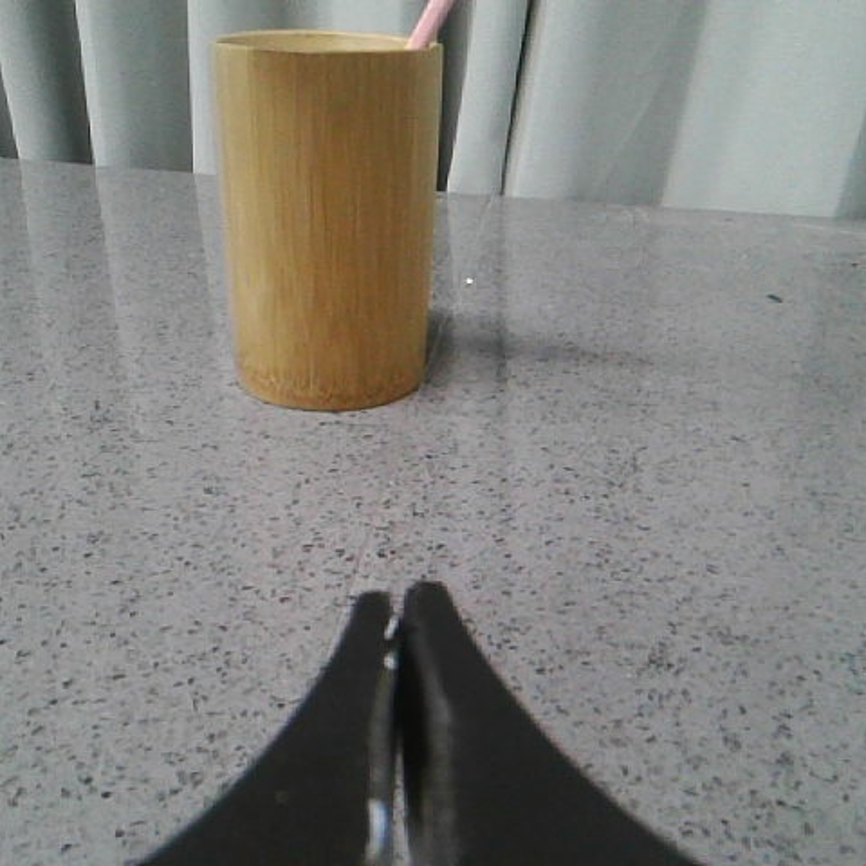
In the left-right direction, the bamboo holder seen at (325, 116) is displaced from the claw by 0.028 meters left.
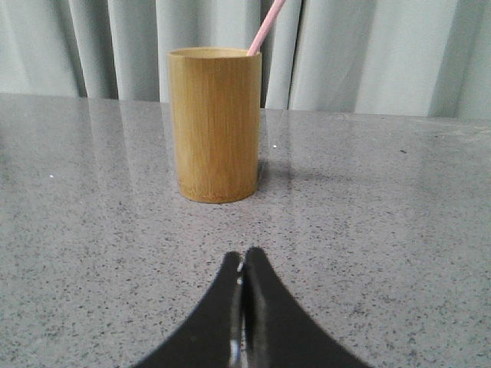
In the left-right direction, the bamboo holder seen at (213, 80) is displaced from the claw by 0.028 meters left.
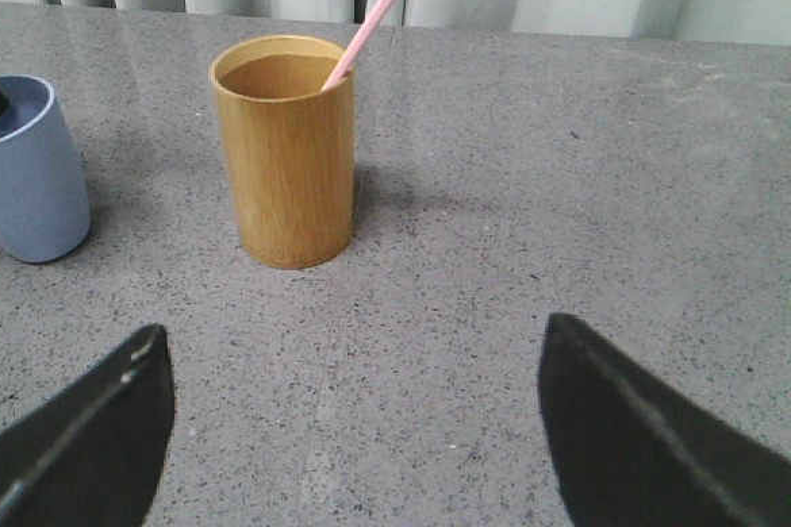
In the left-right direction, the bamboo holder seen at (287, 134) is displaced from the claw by 0.041 meters left.
